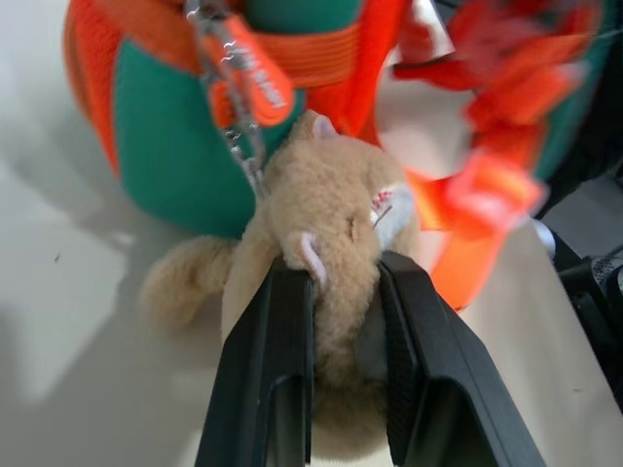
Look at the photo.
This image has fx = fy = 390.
Distance from camera: which is greater, the point at (534, 275) or the point at (265, 115)?
[A] the point at (265, 115)
[B] the point at (534, 275)
[B]
Calculate the distance from the tan plush toy at (325, 223) to the point at (265, 115). Give it in meters. A rough figure will do.
0.03 m
Give me the range from the camera to the tan plush toy at (325, 223).
[A] 0.09 m
[B] 0.02 m
[C] 0.04 m
[A]
From the camera, how far is the point at (362, 284)?
[A] 0.17 m
[B] 0.08 m
[B]
Depth reading at the point at (323, 220)?
[A] 0.19 m
[B] 0.09 m
[C] 0.40 m
[B]
What's the camera's distance to the point at (359, 428)?
[A] 0.20 m
[B] 0.33 m
[C] 0.12 m
[D] 0.08 m
[D]
